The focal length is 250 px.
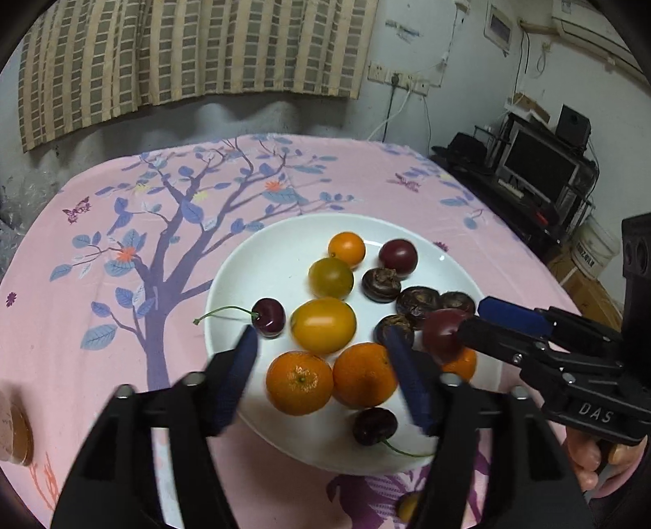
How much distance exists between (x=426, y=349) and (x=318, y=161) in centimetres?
41.9

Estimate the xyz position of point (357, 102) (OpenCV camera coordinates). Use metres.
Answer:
(0.136, -0.686, 0.906)

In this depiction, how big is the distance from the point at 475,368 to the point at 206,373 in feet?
0.60

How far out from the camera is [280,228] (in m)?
0.25

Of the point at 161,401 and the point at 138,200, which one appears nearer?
the point at 161,401

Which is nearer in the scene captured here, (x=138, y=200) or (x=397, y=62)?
(x=138, y=200)

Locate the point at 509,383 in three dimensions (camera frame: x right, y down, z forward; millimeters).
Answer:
(184, 118, 181)

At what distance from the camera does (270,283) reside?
22.5cm

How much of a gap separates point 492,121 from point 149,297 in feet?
5.58

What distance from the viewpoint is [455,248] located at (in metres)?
0.32

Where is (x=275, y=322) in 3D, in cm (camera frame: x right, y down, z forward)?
(-3.7, 4.3, 17.9)

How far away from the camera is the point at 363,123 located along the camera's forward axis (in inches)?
38.71

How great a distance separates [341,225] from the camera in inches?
11.07

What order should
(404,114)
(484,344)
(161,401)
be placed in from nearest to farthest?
1. (161,401)
2. (484,344)
3. (404,114)

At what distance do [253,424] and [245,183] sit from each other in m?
0.33

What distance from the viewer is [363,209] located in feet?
1.18

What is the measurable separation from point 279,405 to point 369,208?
0.986 ft

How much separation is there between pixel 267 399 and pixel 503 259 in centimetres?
37.1

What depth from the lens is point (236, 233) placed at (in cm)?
28.1

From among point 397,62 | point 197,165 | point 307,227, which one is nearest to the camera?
point 307,227

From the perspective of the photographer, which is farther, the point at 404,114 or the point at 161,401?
the point at 404,114

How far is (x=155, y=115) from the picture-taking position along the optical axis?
2.125 feet

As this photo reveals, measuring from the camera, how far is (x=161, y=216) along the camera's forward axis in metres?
0.28
